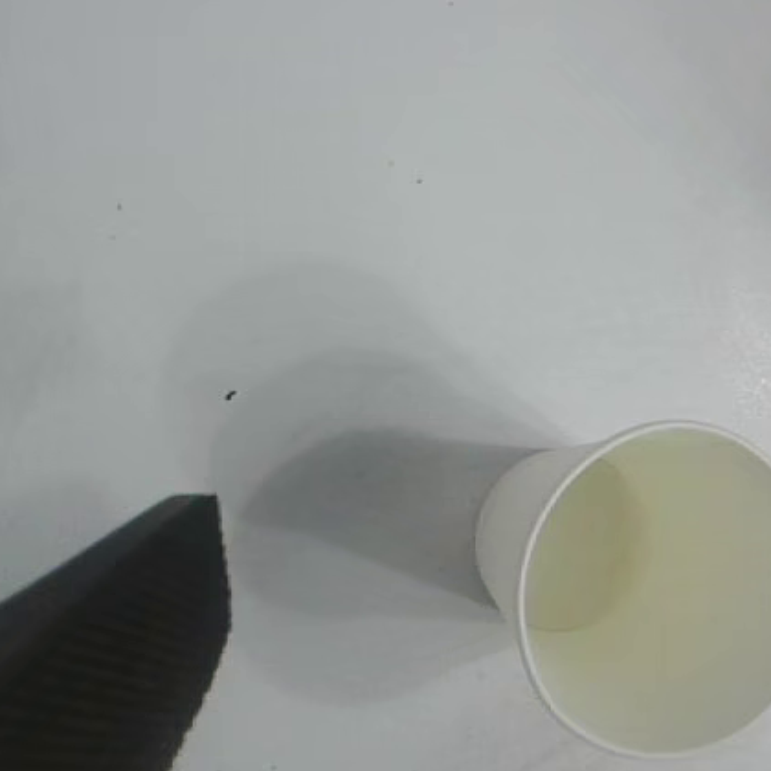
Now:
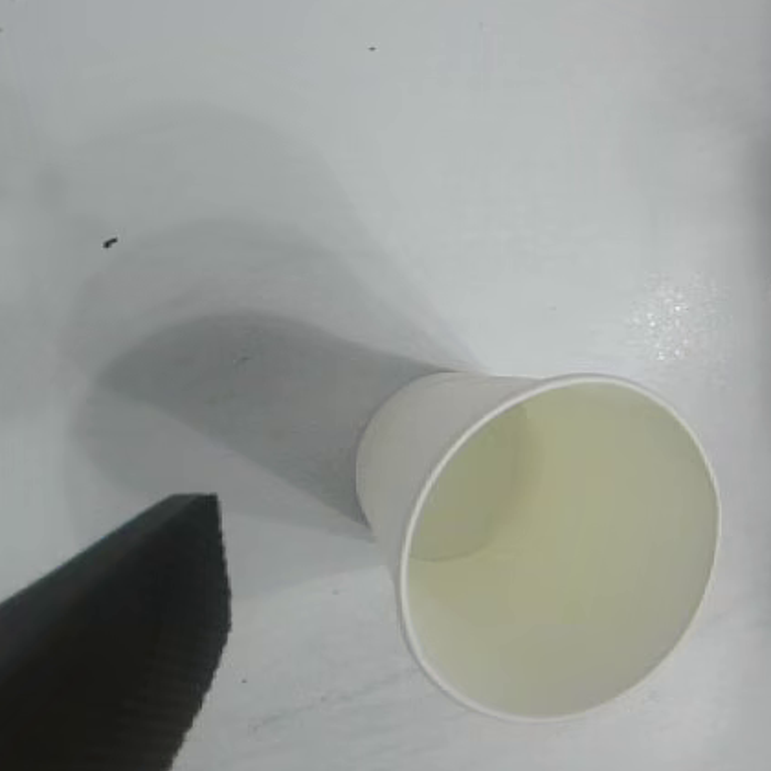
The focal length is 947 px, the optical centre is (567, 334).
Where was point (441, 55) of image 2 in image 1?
[482, 172]
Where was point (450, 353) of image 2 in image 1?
[542, 434]
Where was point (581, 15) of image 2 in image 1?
[599, 108]
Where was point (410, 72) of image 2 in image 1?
[457, 192]
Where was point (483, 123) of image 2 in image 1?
[531, 222]
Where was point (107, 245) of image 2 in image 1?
[228, 397]
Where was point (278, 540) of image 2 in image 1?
[419, 635]
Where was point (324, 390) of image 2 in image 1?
[435, 489]
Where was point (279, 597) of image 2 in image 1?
[431, 688]
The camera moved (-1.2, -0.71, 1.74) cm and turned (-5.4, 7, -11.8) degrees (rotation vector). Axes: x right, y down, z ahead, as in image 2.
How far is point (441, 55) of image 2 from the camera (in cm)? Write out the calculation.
Same point in image 1: (482, 172)
Lens distortion: small
Without the rotation = (482, 172) rotated by (5.4, -7, 11.8) degrees = (407, 49)
Shift in x = 407 - 441 = -34 px
Pixels from centre = 407 - 567 = -160 px
Depth = (focal length × move right - pixels from centre × move ahead) / shift = (947 × (-1.2) - (-160) × 1.74) / (-34) = (-1136.4 - (-278.4)) / (-34) = -858 / (-34) = 25.2 cm
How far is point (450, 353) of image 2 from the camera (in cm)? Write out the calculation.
Same point in image 1: (542, 434)
Lens distortion: small
Without the rotation = (542, 434) rotated by (5.4, -7, 11.8) degrees = (415, 326)
Shift in x = 415 - 450 = -35 px
Pixels from centre = 415 - 567 = -152 px
Depth = (focal length × move right - pixels from centre × move ahead) / shift = (947 × (-1.2) - (-152) × 1.74) / (-35) = (-1136.4 - (-264.48)) / (-35) = -871.92 / (-35) = 24.9 cm
